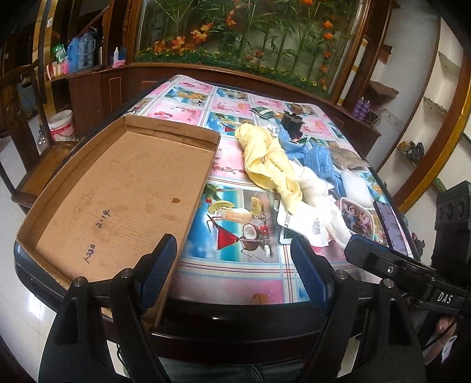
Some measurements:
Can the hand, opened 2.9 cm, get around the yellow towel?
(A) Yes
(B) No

(B)

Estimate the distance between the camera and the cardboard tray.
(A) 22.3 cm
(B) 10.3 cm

(A)

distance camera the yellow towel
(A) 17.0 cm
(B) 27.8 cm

(B)

